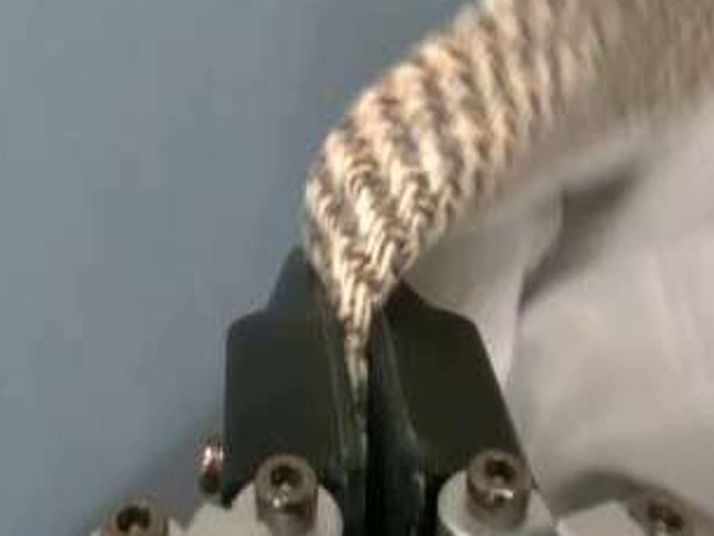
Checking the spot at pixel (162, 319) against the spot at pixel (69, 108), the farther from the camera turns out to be the spot at pixel (162, 319).
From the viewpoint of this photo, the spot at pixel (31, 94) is thirty-six centimetres away.
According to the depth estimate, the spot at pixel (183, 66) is forty-two centimetres from the camera.
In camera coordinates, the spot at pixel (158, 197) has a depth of forty-three centimetres.
